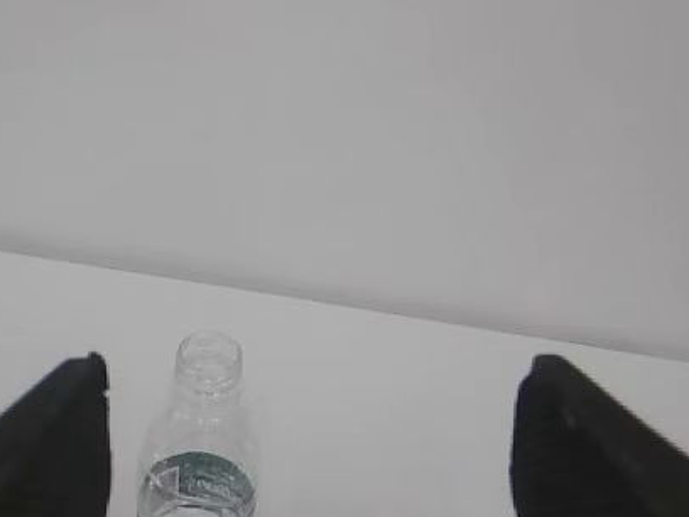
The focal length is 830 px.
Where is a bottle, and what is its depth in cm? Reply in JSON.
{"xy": [198, 458], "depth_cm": 37.6}
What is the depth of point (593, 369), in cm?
65.5
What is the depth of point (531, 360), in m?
0.655
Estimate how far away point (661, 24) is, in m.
0.552
